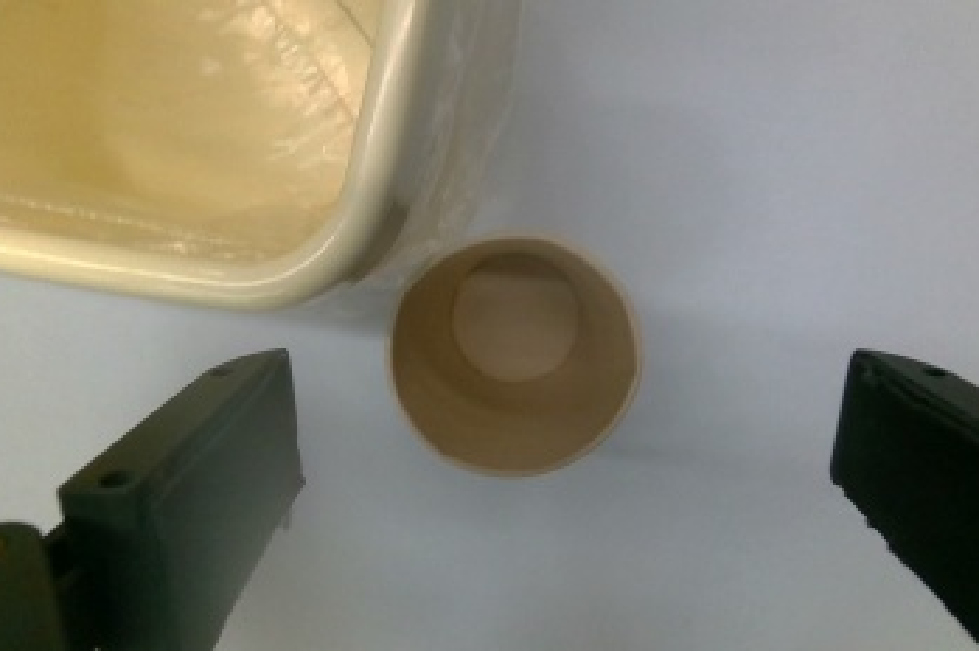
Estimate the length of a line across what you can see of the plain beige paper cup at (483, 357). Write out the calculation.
Actual size ≈ 7.5 cm
Endpoints: (391, 357), (640, 357)
Size in the image = 640 - 391 = 249 px
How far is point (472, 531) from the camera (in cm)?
26.9
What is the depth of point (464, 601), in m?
0.275
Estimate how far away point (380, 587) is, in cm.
27.4
